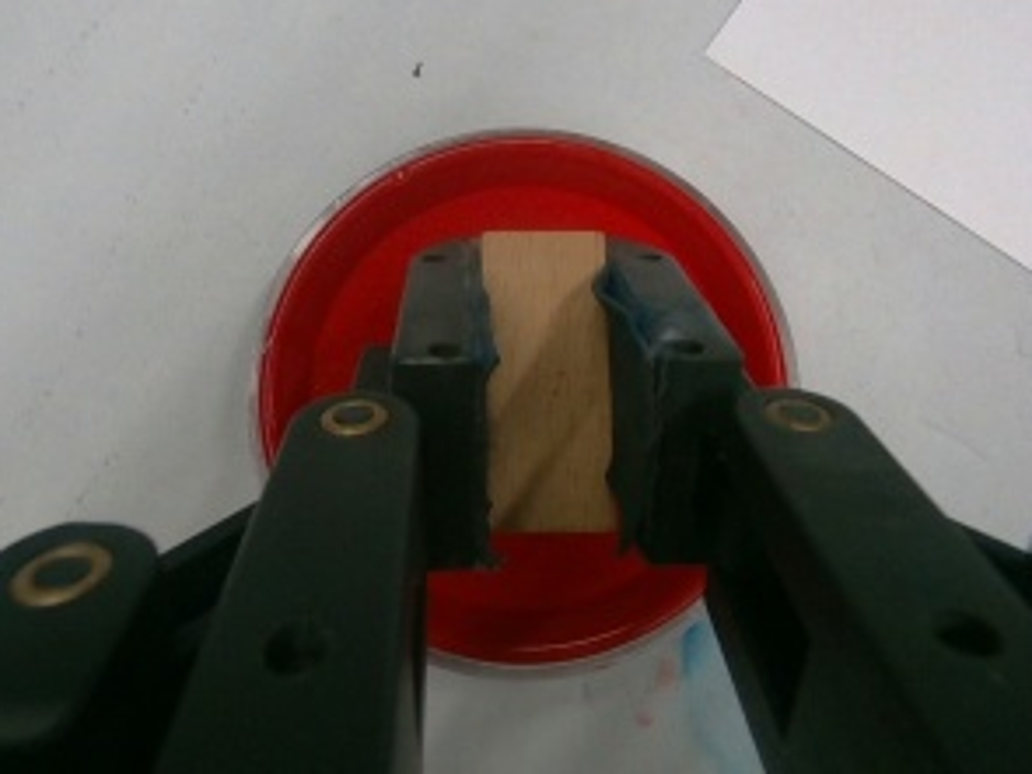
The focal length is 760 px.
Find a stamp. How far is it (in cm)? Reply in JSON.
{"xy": [547, 383], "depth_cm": 9.9}
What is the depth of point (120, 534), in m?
0.07
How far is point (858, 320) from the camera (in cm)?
12.5
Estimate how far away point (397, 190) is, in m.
0.11
